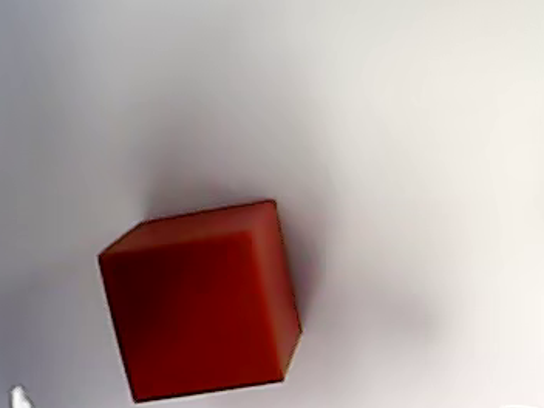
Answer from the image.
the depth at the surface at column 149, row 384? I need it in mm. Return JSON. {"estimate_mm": 113}
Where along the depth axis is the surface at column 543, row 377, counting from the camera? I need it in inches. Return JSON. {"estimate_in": 5.2}
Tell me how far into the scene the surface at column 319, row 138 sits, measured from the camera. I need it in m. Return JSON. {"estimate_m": 0.131}
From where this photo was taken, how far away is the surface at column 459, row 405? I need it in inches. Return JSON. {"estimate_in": 5.3}
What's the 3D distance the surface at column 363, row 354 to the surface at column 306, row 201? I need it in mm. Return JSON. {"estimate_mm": 26}
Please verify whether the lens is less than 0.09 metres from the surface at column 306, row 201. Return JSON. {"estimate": false}
